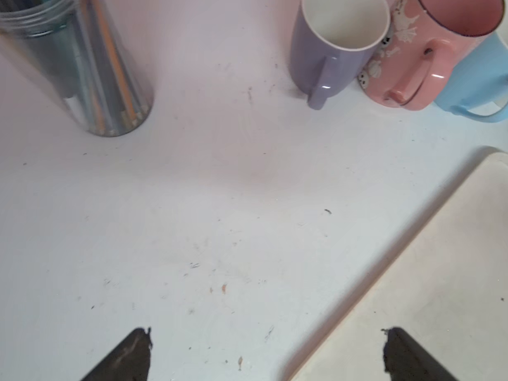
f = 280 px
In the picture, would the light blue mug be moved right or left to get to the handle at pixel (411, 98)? Left.
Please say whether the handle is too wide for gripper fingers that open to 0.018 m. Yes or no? Yes.
